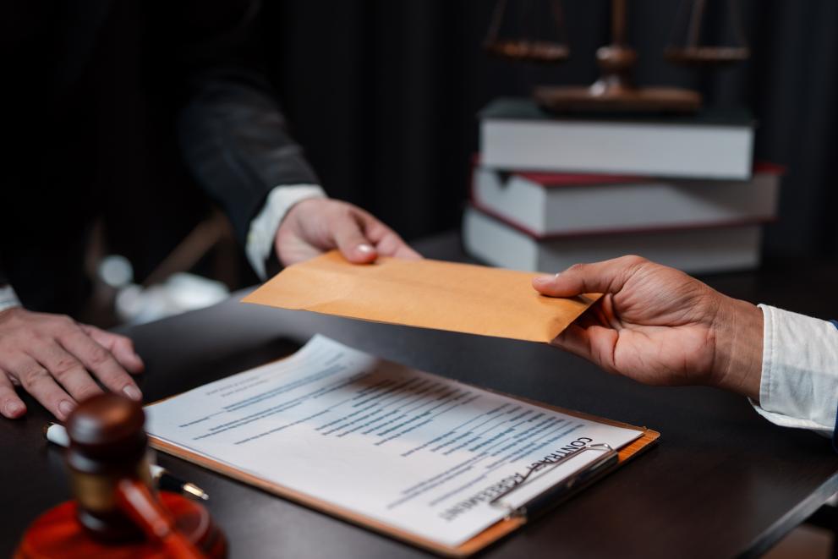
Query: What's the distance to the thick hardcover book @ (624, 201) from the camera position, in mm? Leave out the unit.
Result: 1427
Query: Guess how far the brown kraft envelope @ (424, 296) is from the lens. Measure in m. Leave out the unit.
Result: 1.000
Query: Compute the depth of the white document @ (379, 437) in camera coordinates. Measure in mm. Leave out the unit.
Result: 952
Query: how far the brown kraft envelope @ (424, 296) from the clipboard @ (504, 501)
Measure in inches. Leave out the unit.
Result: 7.7
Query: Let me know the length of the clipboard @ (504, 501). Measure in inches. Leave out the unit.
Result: 12.4
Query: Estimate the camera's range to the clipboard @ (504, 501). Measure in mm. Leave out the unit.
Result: 858
